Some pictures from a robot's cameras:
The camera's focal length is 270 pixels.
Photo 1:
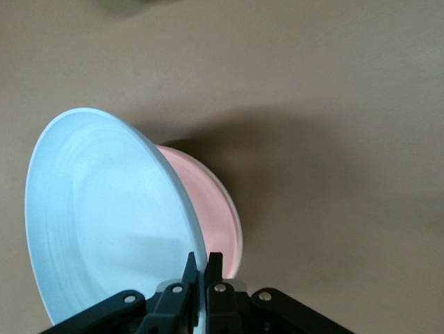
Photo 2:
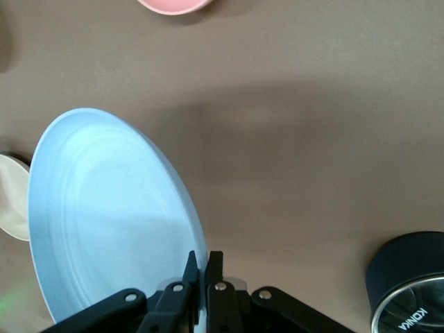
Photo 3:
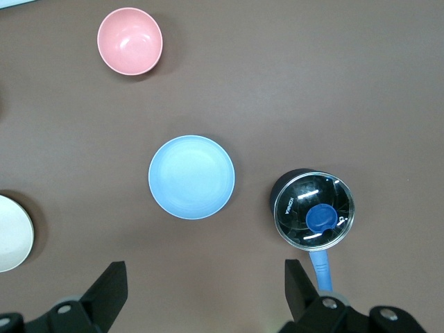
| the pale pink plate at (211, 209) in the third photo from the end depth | 0.268 metres. |
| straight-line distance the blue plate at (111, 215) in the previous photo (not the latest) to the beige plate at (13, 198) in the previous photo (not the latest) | 0.526 metres. |
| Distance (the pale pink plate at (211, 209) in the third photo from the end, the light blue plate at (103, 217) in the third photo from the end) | 0.108 metres. |
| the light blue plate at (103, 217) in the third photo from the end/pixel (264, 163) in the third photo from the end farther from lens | Pixel (264, 163) in the third photo from the end. |
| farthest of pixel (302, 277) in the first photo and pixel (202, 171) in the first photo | Pixel (302, 277) in the first photo. |
